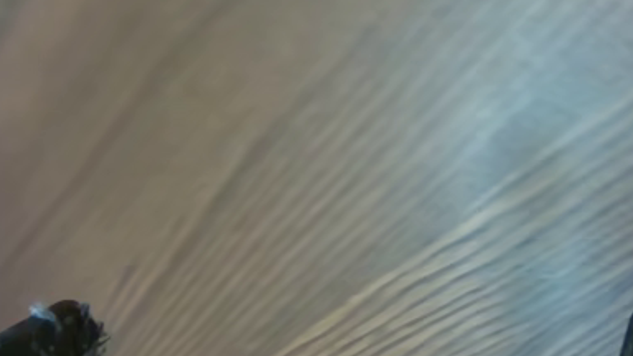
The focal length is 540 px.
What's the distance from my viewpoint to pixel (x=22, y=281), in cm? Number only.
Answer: 50.4
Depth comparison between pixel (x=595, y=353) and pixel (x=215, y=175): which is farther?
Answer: pixel (x=215, y=175)
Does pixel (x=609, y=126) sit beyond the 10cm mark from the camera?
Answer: yes
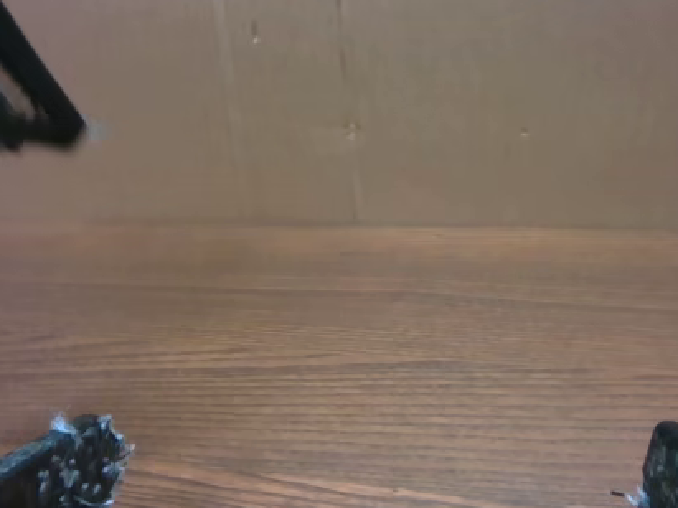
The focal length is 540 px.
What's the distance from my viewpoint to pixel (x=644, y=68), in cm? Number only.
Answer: 50.2
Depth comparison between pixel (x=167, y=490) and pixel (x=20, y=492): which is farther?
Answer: pixel (x=167, y=490)
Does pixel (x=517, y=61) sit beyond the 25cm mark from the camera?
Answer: yes
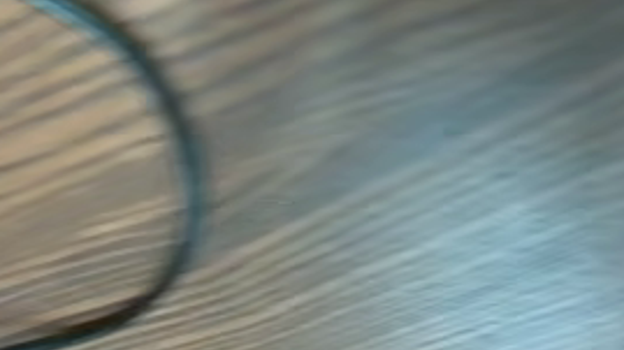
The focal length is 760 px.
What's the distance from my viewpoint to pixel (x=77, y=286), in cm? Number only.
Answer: 22.9
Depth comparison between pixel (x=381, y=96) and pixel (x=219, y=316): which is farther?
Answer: pixel (x=219, y=316)
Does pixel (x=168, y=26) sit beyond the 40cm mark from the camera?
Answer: no
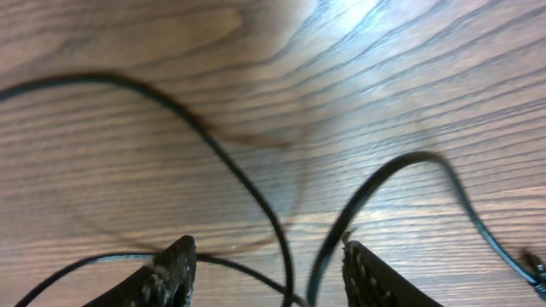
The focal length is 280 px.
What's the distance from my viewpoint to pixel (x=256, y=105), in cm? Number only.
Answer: 14.4
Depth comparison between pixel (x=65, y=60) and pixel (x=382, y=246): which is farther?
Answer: pixel (x=382, y=246)
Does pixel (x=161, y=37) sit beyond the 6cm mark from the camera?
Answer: yes
